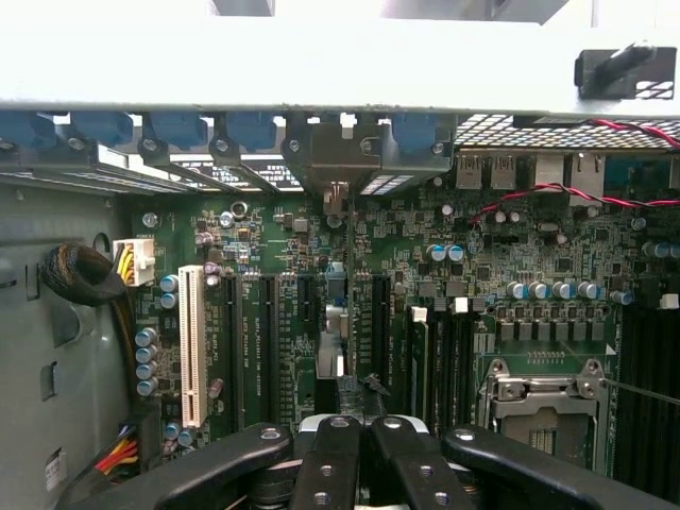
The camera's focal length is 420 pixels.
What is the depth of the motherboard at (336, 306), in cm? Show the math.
Physical size ≈ 27.3 cm
Opposite edges: (136, 299), (621, 317)
Size in pixels = √((621 − 136)² + (317 − 299)²) = 485 px
Distance = focal length × physical size / size in pixels = 420 × 27.3 / 485 = 23.6 cm
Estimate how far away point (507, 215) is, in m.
0.225
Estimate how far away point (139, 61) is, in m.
0.076
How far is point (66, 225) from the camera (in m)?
0.182
